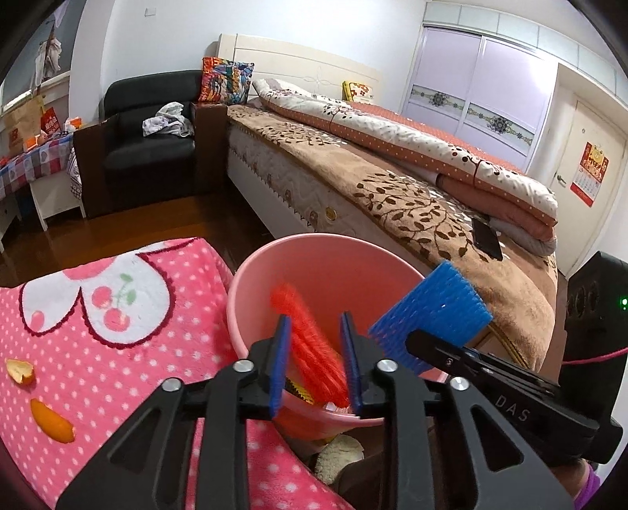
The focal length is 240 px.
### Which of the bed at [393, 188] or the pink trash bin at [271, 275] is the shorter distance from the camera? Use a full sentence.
Comparing the bed at [393, 188] and the pink trash bin at [271, 275], the smaller distance from the camera belongs to the pink trash bin.

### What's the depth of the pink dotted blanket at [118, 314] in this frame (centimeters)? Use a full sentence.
The pink dotted blanket at [118, 314] lies at roughly 18 centimeters from the camera.

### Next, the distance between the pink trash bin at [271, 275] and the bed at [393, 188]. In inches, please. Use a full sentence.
In the real scene, the pink trash bin at [271, 275] and the bed at [393, 188] are separated by 16 inches, point to point.

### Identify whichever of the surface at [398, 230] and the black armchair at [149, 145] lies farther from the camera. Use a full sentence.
Depth comparison of the surface at [398, 230] and the black armchair at [149, 145]: the farther is the black armchair at [149, 145].

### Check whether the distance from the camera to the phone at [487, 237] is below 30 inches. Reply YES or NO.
YES.

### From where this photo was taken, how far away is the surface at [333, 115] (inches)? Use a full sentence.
From the viewpoint of this photo, the surface at [333, 115] is 34 inches away.

